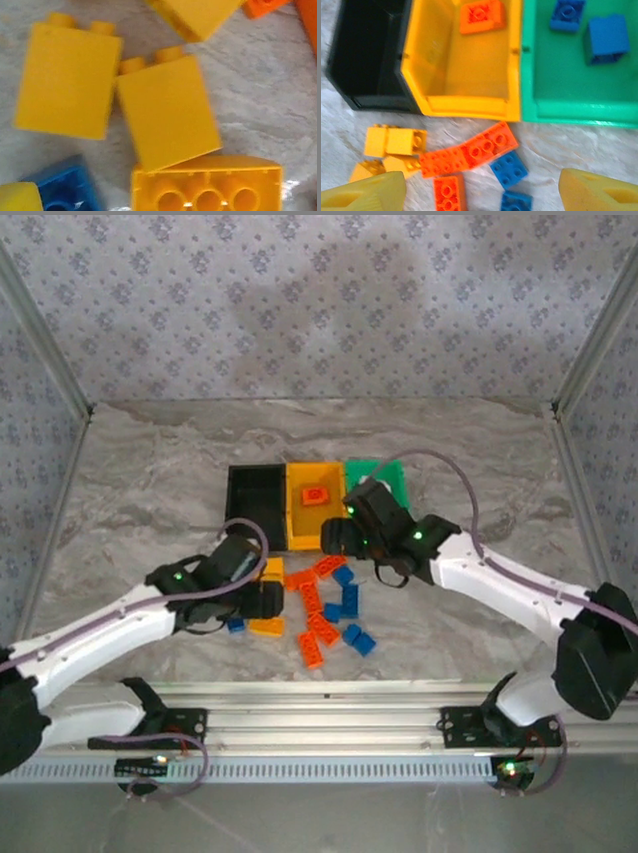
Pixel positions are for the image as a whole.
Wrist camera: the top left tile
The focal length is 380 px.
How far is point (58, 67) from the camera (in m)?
0.134
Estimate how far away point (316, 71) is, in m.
0.189
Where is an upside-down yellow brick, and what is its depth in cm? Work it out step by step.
Position in the image: (206, 199)
Edge pixels: (131, 204), (281, 194)
Size in pixels = √((281 - 131)² + (204 - 194)²) = 150 px
Actual size ≈ 6.3 cm
Depth = focal length × actual size / size in pixels = 380 × 6.3 / 150 = 16.0 cm
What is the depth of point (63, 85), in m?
0.135
